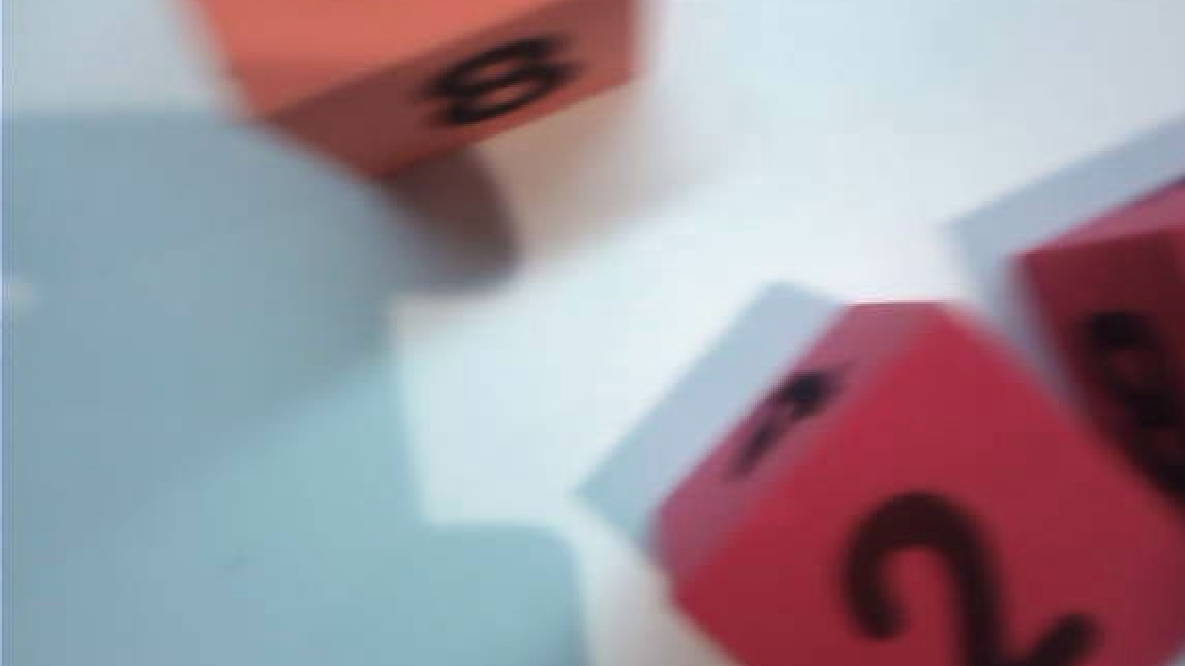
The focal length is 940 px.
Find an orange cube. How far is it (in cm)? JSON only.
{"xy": [393, 42], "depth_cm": 10.2}
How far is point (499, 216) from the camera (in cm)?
15.3
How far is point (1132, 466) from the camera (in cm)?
15.4
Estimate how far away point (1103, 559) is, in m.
0.11
